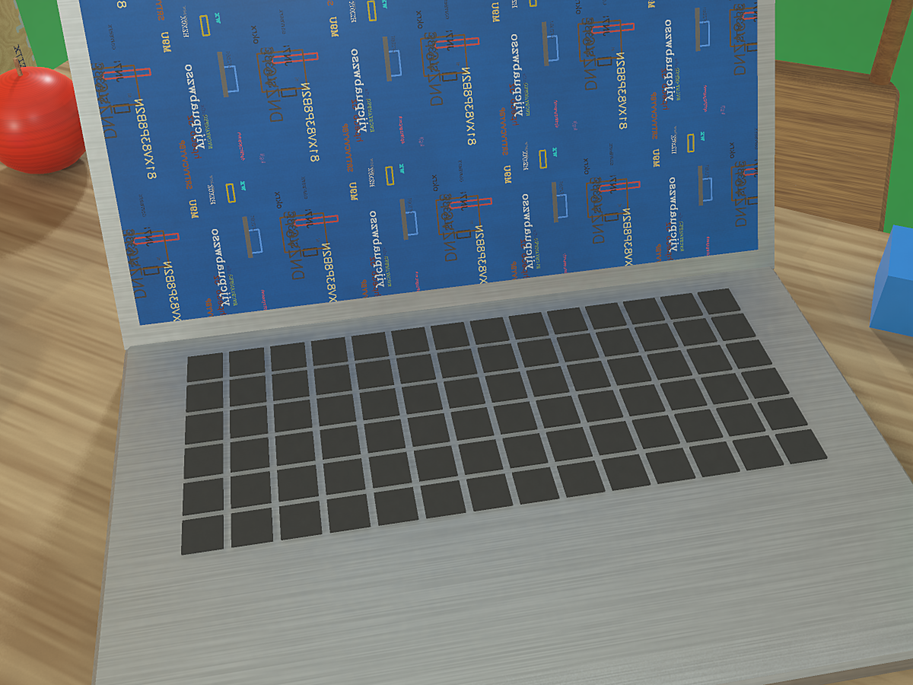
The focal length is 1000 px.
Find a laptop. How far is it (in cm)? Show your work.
Location: (469, 354)
Opposite edges: (123, 342), (821, 342)
Size in the image = 821 - 123 = 698 px
Physical size ~ 32.6 cm
Distance from the camera = focal length * physical size / size in the image = 1000 * 32.6 / 698 = 46.7 cm
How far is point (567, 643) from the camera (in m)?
0.353
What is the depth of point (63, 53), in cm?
247.3
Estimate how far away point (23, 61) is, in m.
0.774
